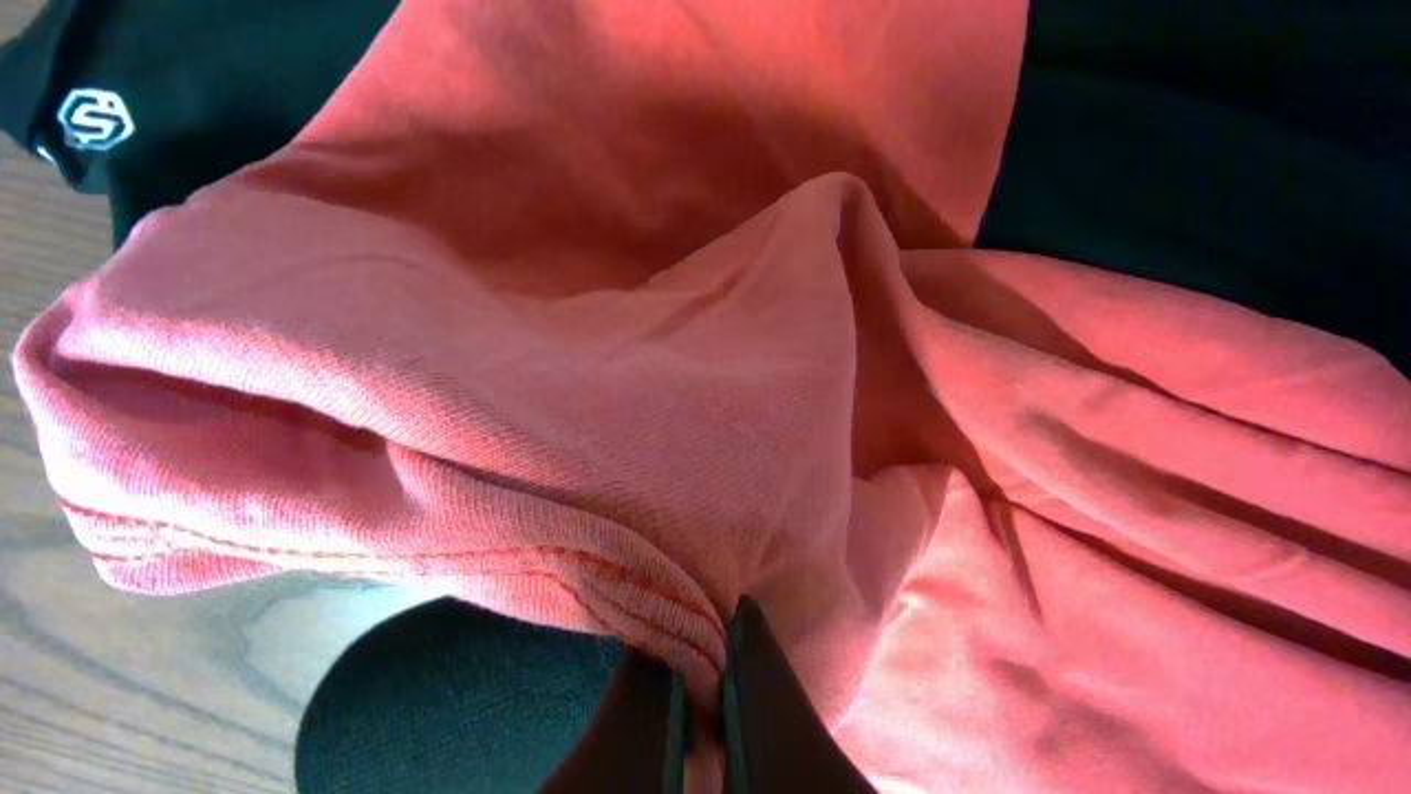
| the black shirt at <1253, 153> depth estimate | 0.179 m |
